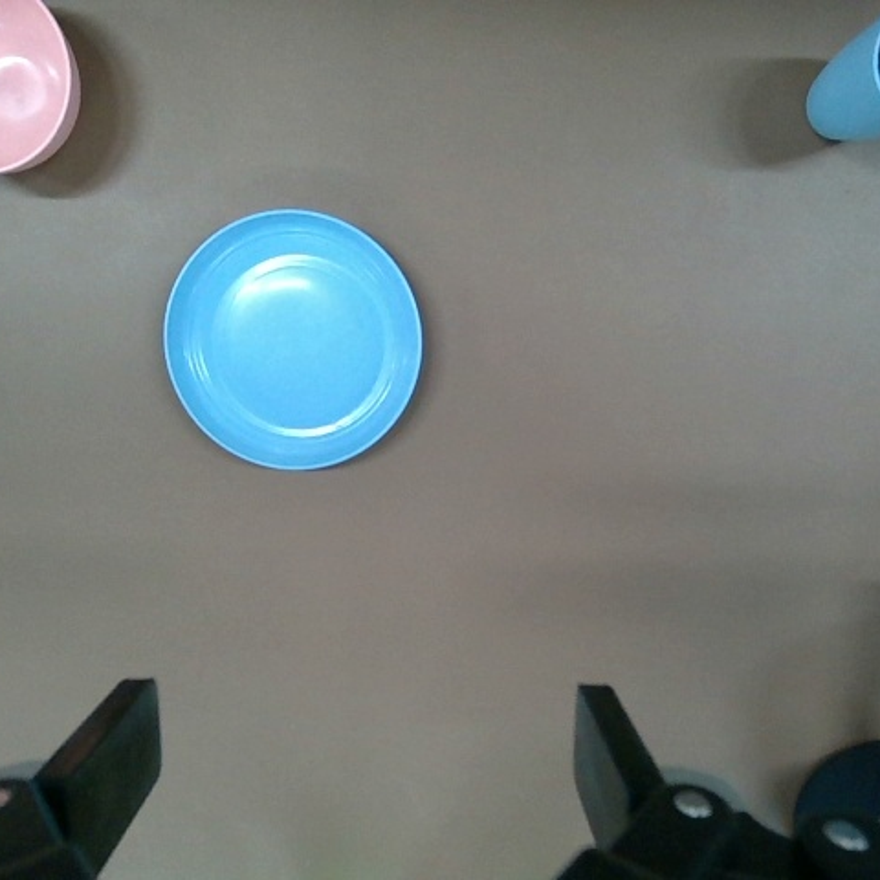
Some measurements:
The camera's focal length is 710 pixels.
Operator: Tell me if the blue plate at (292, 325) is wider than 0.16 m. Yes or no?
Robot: yes
